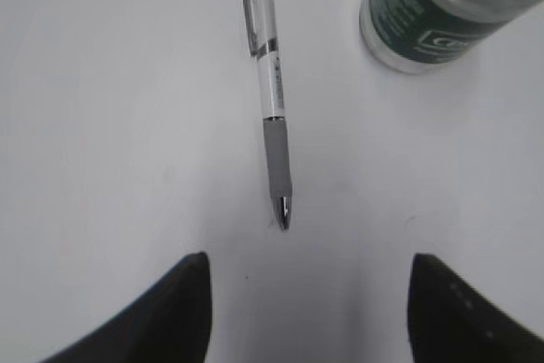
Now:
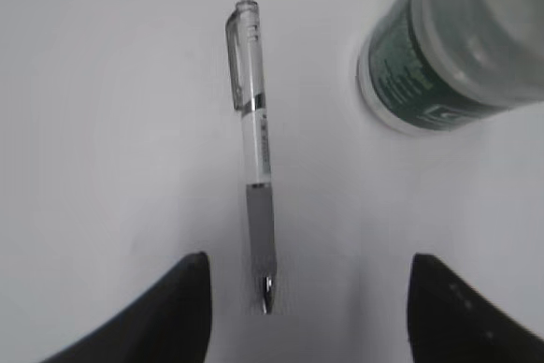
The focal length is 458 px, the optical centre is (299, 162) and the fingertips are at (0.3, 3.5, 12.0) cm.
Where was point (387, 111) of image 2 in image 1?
[388, 50]
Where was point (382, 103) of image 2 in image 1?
[383, 41]
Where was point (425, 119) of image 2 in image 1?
[421, 50]
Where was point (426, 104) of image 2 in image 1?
[420, 31]
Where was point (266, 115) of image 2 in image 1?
[279, 57]
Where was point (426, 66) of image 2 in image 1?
out of view
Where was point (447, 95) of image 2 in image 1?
[438, 17]
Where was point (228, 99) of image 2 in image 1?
[244, 48]
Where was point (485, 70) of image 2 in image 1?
out of view
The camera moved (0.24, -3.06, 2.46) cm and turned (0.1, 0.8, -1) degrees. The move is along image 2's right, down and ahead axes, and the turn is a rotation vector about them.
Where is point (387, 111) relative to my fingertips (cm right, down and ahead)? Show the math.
Match in image 1: (388, 50)
Lens distortion: small
With the camera's turn undone = (388, 50) rotated by (-0.1, -0.8, 1) degrees = (383, 53)
Parallax in y = 53 - 111 = -58 px
Pixels from centre = 53 - 162 = -109 px
Depth = (focal length * move down - pixels from centre * move ahead) / parallax = (458 * (-3.06) - (-109) * 2.46) / (-58) = (-1401.48 - (-268.14)) / (-58) = -1133.34 / (-58) = 19.5 cm
Right of the camera = (x - centre x) * depth / focal length = (387 - 299) * 19.5 / 458 = 3.7 cm
Down from the camera = (y - centre y) * depth / focal length = (111 - 162) * 19.5 / 458 = -2.2 cm
From the fingertips = (right, down, depth) - fingertips = (3.7, -2.2, 19.5) - (0.3, 3.5, 12.0) = (3.4, -5.7, 7.5) cm
Between the fingers? no
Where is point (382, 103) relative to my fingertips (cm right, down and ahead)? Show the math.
Match in image 1: (383, 41)
Lens distortion: small
With the camera's turn undone = (383, 41) rotated by (-0.1, -0.8, 1) degrees = (378, 44)
Parallax in y = 44 - 103 = -59 px
Pixels from centre = 44 - 162 = -118 px
Depth = (focal length * move down - pixels from centre * move ahead) / parallax = (458 * (-3.06) - (-118) * 2.46) / (-59) = (-1401.48 - (-290.28)) / (-59) = -1111.2 / (-59) = 18.8 cm
Right of the camera = (x - centre x) * depth / focal length = (382 - 299) * 18.8 / 458 = 3.4 cm
Down from the camera = (y - centre y) * depth / focal length = (103 - 162) * 18.8 / 458 = -2.4 cm
From the fingertips = (right, down, depth) - fingertips = (3.4, -2.4, 18.8) - (0.3, 3.5, 12.0) = (3.1, -5.9, 6.8) cm
Between the fingers? no
